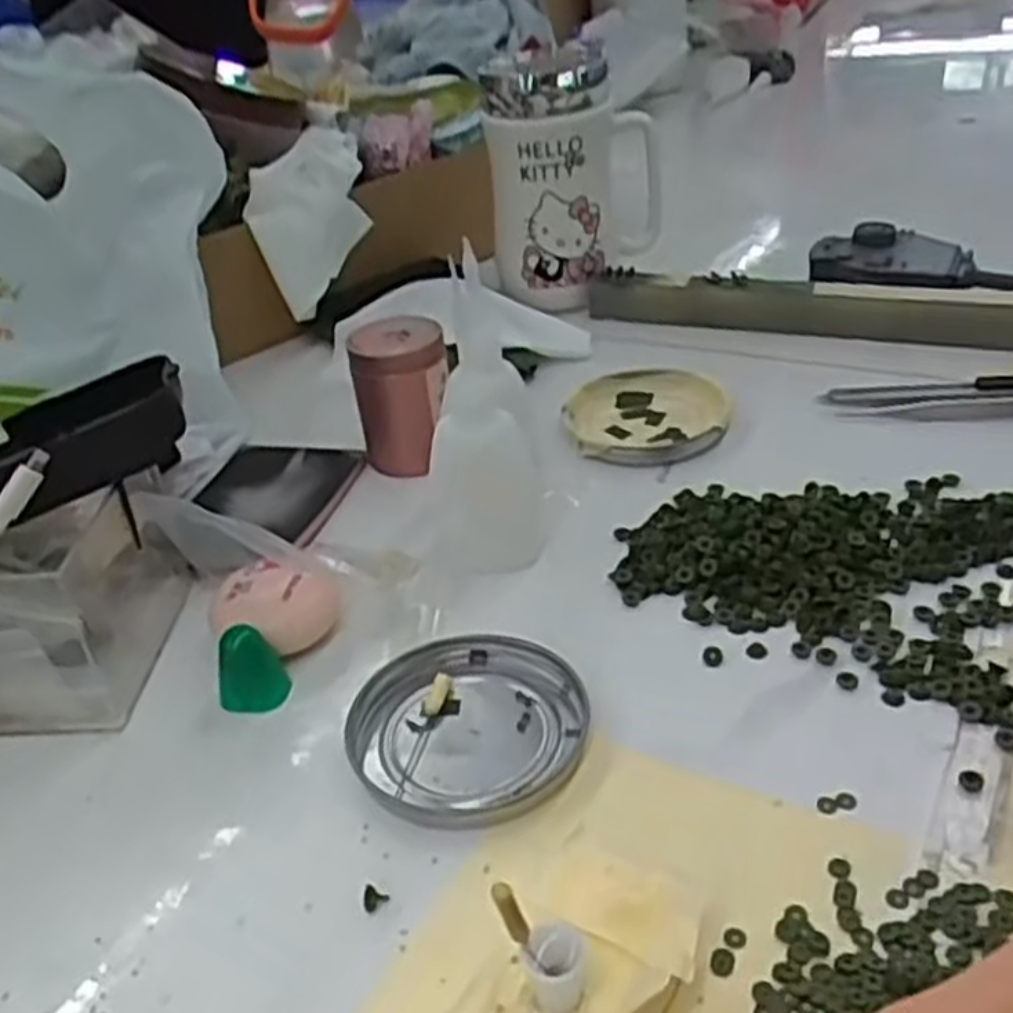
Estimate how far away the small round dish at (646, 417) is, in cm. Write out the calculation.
Edge pixels: (562, 415), (731, 415)
Actual size: about 8.5 cm
Apparent size = 731 - 562 = 169 px
Focal length: about 1040 px
Depth = focal length * actual size / apparent size = 1040 * 8.5 / 169 = 52.3 cm
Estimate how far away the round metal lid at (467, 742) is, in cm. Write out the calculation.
Edge pixels: (344, 729), (589, 729)
Actual size: about 8.2 cm
Apparent size = 589 - 344 = 245 px
Depth = focal length * actual size / apparent size = 1040 * 8.2 / 245 = 34.8 cm
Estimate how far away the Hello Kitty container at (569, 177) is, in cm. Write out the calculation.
Edge pixels: (560, 45), (584, 306)
Actual size: about 15.5 cm
Apparent size = sqrt((584 - 560)^2 + (306 - 45)^2) = 262 px
Depth = focal length * actual size / apparent size = 1040 * 15.5 / 262 = 61.5 cm
